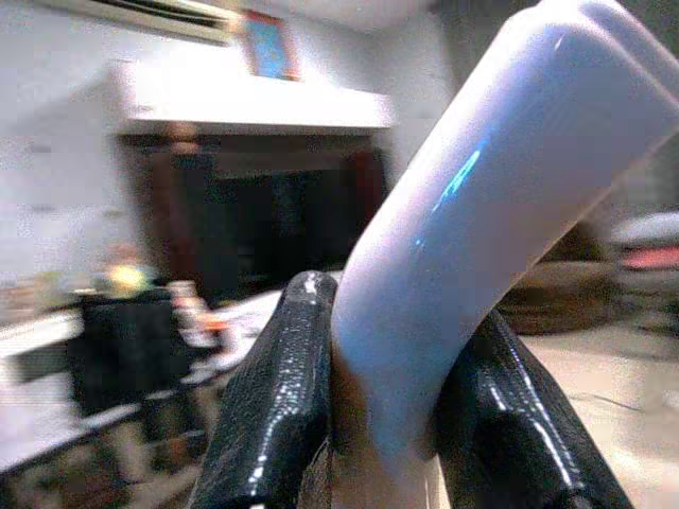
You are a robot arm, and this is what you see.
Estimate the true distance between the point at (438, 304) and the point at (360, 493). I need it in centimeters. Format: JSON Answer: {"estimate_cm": 4.0}
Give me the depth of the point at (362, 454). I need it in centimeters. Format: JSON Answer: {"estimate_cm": 7.3}
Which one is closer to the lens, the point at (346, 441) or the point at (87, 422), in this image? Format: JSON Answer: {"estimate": "point at (346, 441)"}
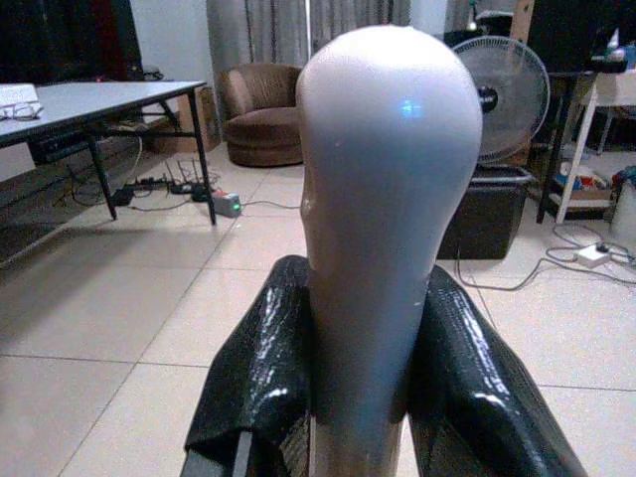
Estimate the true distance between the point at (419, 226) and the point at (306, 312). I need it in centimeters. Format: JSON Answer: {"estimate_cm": 2.4}
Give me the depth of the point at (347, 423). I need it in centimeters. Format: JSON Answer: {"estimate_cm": 7.5}
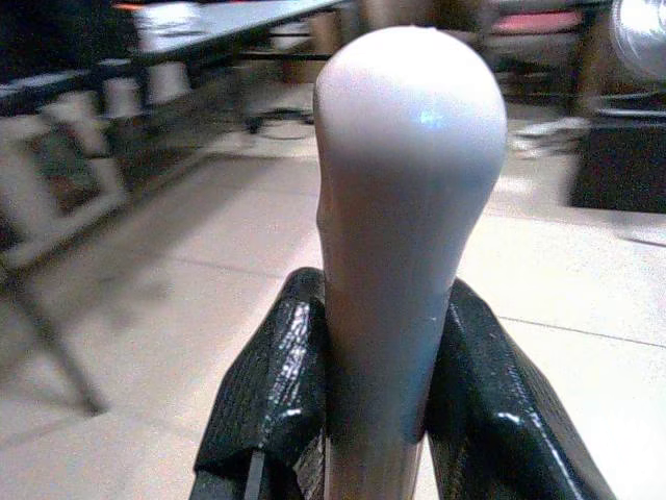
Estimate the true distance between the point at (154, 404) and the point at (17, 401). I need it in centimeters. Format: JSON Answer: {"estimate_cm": 31.1}
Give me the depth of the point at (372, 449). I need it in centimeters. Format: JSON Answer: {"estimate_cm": 7.6}
